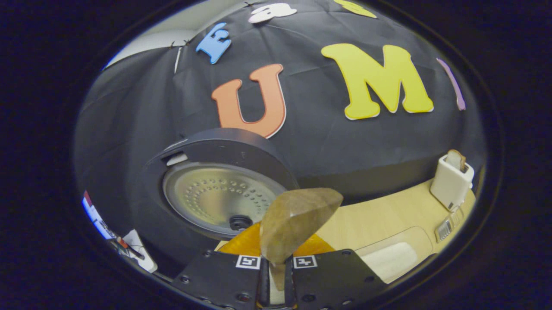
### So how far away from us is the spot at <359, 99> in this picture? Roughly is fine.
about 319 mm

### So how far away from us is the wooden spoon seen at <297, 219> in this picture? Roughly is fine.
about 67 mm

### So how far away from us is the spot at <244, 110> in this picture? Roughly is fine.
about 472 mm

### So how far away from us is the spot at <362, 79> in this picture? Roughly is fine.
about 278 mm

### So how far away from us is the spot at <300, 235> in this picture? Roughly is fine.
about 68 mm

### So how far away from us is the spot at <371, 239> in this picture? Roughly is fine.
about 296 mm

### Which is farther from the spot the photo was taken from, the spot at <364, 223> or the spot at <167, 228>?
the spot at <167, 228>

